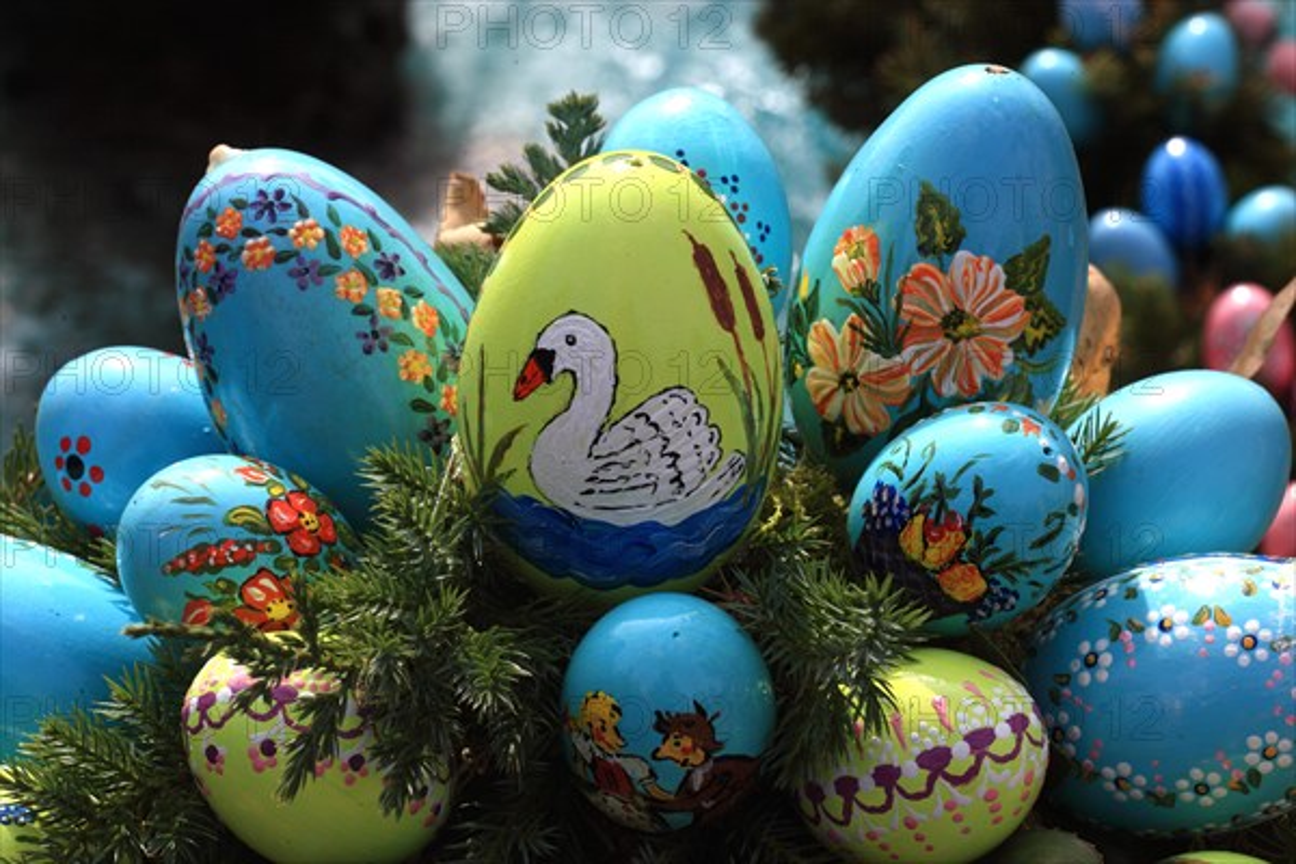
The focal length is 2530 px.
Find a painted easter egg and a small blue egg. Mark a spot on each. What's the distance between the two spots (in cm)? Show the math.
Painted easter egg: at (623, 381), depth ≈ 48.3 cm
Small blue egg: at (666, 713), depth ≈ 47.4 cm
Difference in the image plane ≈ 6.3 cm
Depth difference = 48.3 - 47.4 = 0.9 cm
Distance = sqrt(difference in the image plane^2 + depth difference^2) = sqrt(6.3^2 + 0.9^2) = 6.4 cm
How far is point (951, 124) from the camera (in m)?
0.53
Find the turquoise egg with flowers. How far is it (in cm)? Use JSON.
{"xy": [938, 266], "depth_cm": 52.9}
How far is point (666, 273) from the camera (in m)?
0.48
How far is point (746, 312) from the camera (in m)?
0.49
